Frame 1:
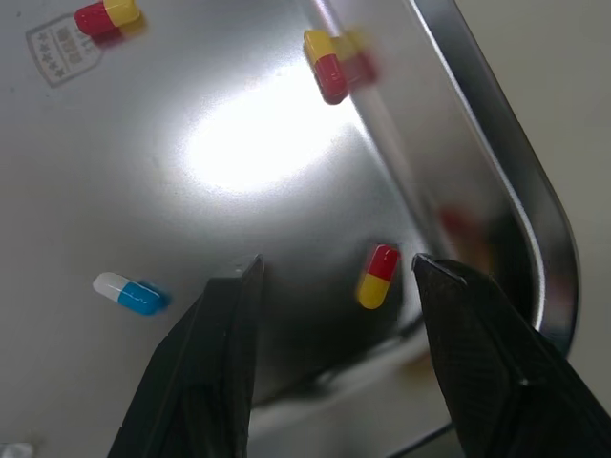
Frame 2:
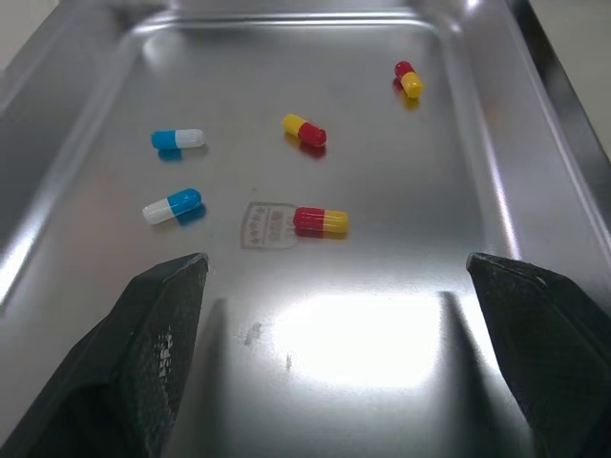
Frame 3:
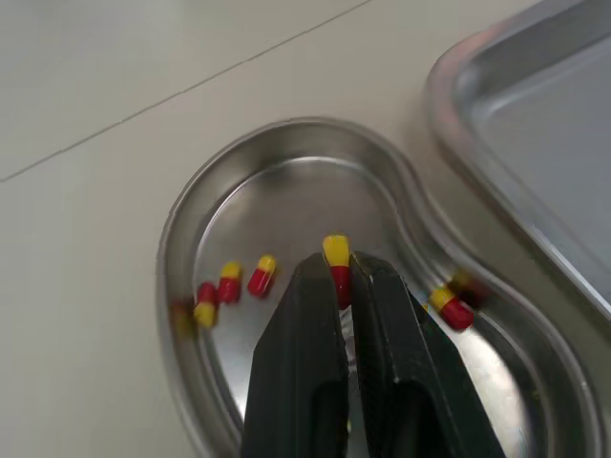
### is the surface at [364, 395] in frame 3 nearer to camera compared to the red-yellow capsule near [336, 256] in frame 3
yep

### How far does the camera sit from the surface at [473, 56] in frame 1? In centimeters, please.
That's 9.6 centimetres.

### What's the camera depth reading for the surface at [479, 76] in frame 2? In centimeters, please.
About 16.0 centimetres.

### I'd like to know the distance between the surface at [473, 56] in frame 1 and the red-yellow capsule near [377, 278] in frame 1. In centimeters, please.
Roughly 6.6 centimetres.

